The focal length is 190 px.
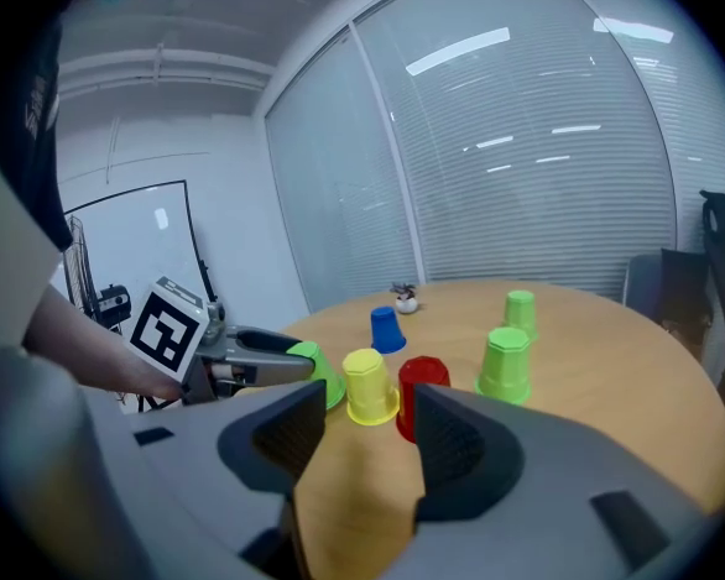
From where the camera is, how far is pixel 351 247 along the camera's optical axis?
1.07 m

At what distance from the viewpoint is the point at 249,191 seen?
138.4 cm

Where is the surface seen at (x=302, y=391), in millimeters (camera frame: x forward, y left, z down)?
(86, 31, 52)

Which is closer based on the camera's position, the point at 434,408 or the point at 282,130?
the point at 434,408

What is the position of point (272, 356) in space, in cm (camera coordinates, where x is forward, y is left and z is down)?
(18.0, 9.4, 7.0)

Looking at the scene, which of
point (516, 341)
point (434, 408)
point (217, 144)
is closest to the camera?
point (434, 408)

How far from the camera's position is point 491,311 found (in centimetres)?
39.9

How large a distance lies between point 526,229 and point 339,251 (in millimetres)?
959

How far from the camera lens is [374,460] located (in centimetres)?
15.5

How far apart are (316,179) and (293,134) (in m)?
0.47

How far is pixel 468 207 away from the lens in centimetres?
62.9

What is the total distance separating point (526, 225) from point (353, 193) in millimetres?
820

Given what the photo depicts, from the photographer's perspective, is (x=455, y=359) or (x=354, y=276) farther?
(x=354, y=276)

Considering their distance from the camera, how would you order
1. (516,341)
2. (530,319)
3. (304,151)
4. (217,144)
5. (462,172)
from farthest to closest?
(217,144)
(304,151)
(462,172)
(530,319)
(516,341)

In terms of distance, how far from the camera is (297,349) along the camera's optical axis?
23.8 centimetres

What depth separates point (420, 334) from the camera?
0.39 metres

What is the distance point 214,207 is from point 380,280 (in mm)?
1458

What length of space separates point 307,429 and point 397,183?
0.91 meters

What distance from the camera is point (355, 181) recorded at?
0.91 metres

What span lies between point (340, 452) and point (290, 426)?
16.8cm

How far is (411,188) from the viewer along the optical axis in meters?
0.75

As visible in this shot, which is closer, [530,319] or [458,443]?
[458,443]

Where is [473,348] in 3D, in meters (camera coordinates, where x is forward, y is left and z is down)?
(0.293, -0.195, 0.103)
